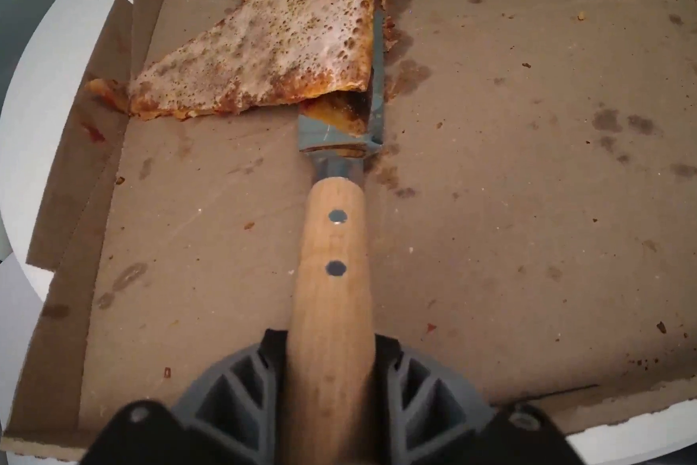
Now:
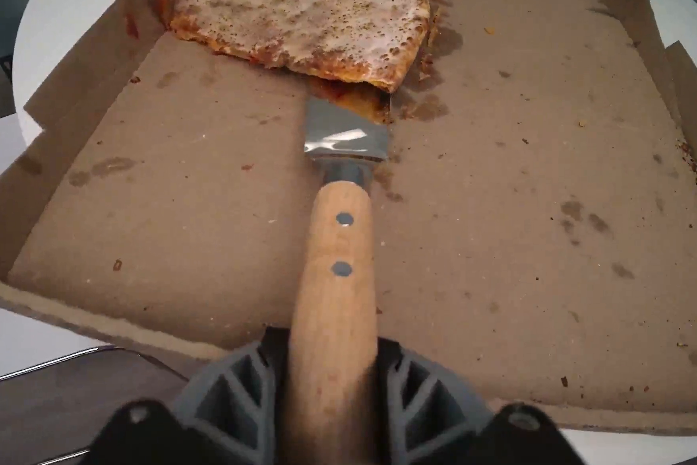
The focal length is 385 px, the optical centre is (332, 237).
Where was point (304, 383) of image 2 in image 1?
moved
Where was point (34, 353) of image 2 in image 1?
hidden
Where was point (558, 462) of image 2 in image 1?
on the gripper
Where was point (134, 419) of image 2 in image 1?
on the gripper
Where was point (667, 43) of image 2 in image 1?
out of view
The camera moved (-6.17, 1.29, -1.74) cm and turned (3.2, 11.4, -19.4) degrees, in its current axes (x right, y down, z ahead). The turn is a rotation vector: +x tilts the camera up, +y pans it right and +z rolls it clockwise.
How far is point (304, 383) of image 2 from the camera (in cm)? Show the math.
In image 1: it moved, so can't triangulate
Estimated depth ≈ 9.5 cm
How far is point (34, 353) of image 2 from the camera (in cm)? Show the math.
In image 1: hidden, so can't triangulate
Estimated depth ≈ 39.3 cm
